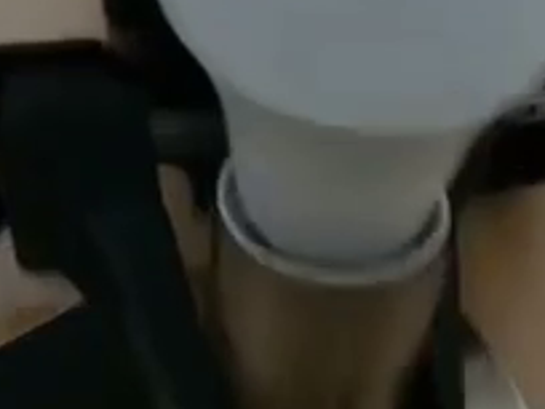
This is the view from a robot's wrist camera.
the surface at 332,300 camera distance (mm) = 135
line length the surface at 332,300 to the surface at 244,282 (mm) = 15
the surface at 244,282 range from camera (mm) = 140
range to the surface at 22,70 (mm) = 173
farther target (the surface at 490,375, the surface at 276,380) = surface at 490,375
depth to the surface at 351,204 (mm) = 118
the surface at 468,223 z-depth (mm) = 245
